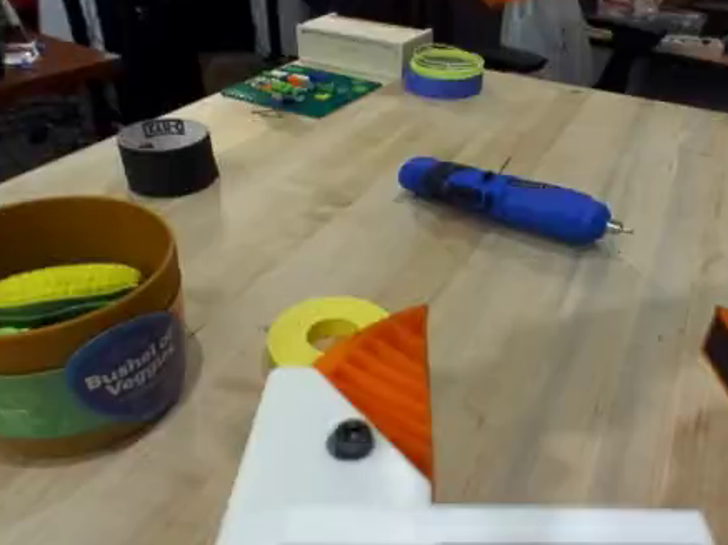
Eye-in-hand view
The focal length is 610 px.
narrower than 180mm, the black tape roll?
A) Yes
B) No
A
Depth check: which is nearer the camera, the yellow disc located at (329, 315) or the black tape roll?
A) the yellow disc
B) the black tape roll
A
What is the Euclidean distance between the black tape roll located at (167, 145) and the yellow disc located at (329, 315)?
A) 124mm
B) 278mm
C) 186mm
B
